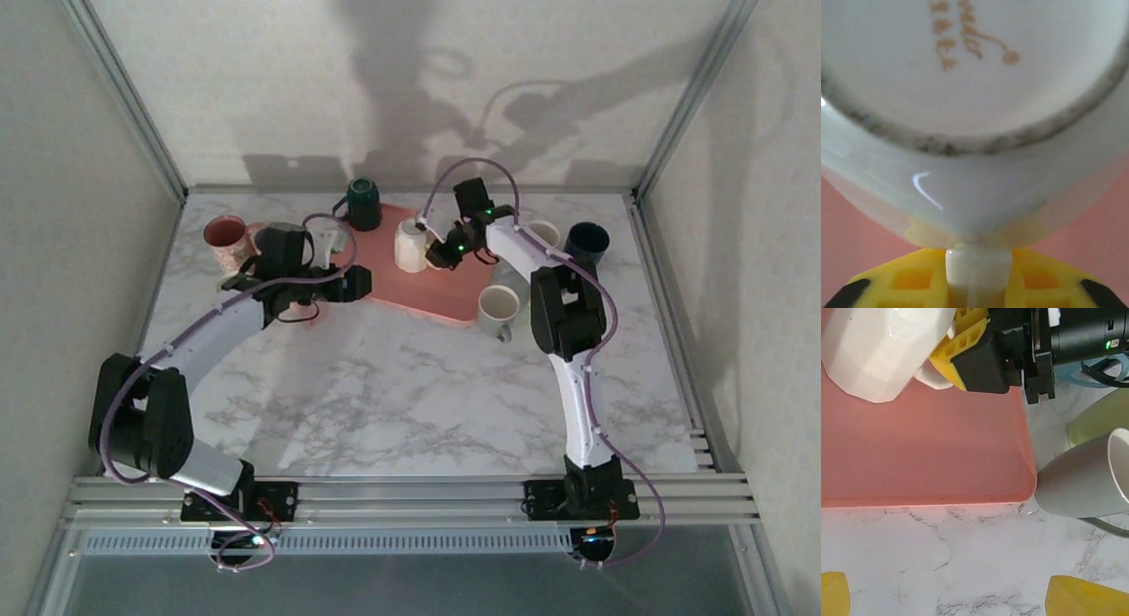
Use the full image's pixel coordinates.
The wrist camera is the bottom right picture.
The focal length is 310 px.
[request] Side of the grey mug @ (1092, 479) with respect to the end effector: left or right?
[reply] For the grey mug @ (1092, 479), it's right.
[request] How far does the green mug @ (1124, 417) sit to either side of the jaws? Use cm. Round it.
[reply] Roughly 20 cm right.
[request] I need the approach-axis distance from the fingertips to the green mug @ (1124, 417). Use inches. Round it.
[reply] 11 in from the fingertips.
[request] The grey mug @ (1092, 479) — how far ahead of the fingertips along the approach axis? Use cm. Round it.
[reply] Close to 19 cm.
